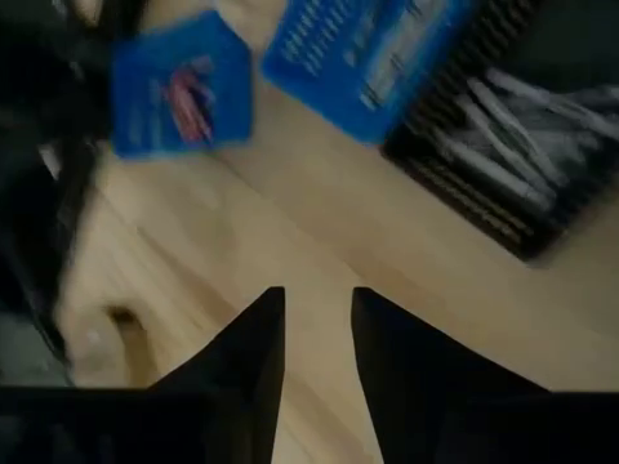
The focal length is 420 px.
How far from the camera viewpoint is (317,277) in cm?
35.2

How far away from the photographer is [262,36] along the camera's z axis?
38.1 cm

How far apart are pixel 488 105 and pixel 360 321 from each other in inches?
8.44

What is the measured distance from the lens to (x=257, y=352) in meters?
0.07

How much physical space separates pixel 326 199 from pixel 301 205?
1.03 inches

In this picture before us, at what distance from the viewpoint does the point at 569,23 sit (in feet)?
0.82

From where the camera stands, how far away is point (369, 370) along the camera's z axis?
9.1 centimetres

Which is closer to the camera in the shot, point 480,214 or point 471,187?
point 480,214

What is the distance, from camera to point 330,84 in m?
0.29

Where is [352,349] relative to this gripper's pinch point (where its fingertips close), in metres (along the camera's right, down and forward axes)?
(0.031, 0.074, 0.224)

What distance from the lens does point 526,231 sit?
0.753ft

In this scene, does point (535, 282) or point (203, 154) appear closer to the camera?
point (535, 282)

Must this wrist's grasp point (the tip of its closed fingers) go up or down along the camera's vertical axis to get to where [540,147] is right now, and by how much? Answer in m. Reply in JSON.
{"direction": "up", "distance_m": 0.068}

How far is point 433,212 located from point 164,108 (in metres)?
0.30

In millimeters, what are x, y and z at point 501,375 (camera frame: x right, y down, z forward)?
(29, 22, 64)

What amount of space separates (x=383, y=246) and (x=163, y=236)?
0.885 feet

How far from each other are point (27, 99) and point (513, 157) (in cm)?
47.7

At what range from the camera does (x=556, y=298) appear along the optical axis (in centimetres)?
25.6

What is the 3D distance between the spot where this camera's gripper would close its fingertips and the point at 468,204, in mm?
160

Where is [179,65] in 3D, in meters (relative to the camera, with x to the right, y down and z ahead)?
(-0.135, -0.173, 0.426)

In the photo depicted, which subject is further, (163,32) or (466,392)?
(163,32)

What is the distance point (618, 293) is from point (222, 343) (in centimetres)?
25.1

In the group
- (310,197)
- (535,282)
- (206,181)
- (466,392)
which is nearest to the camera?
(466,392)

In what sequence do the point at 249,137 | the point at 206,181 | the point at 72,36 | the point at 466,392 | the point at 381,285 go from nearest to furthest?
the point at 466,392 → the point at 381,285 → the point at 249,137 → the point at 206,181 → the point at 72,36

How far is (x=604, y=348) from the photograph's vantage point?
0.24 m

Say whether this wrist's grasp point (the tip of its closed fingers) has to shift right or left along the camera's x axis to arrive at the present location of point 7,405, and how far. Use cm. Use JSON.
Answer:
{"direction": "left", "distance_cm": 2.8}

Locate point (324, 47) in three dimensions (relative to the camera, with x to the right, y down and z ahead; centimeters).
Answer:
(1.1, -13.6, 30.9)
